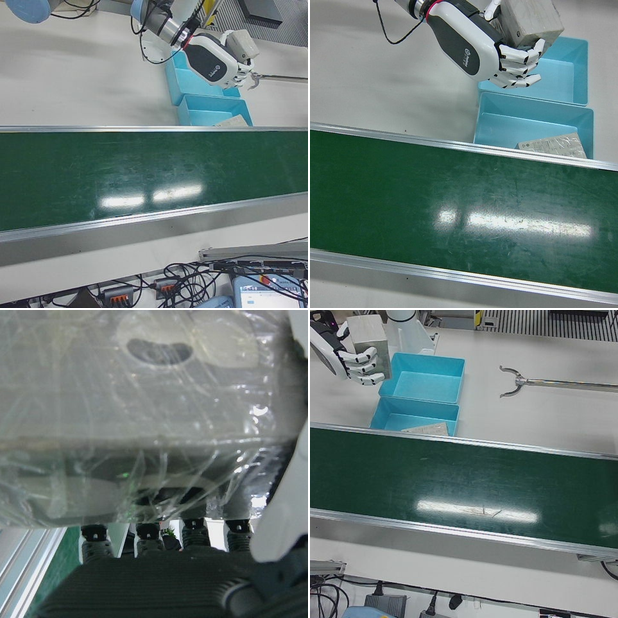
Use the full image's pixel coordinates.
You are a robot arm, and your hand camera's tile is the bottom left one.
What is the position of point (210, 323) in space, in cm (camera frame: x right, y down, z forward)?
(2.3, -5.7, 12.0)

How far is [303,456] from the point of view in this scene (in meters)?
0.090

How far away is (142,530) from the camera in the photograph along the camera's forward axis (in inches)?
7.61

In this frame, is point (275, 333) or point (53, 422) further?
point (275, 333)

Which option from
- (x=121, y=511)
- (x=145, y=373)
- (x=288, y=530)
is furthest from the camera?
(x=121, y=511)

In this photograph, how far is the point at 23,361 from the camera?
0.349 feet

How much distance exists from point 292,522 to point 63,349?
0.319 ft

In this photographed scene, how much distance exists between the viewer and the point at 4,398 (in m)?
0.100

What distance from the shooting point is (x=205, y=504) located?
0.500ft

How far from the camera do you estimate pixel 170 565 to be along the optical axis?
10.5 centimetres

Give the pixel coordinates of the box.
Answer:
(117, 406)

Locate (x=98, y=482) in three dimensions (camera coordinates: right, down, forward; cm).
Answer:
(-2.2, 0.7, 12.1)

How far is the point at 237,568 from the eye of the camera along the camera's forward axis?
0.342 ft

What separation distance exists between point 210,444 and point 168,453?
0.015 meters

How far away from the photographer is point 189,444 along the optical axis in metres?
0.101

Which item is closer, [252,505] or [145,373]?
[145,373]

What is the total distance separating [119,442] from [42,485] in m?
0.044

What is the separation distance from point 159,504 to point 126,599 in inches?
2.29
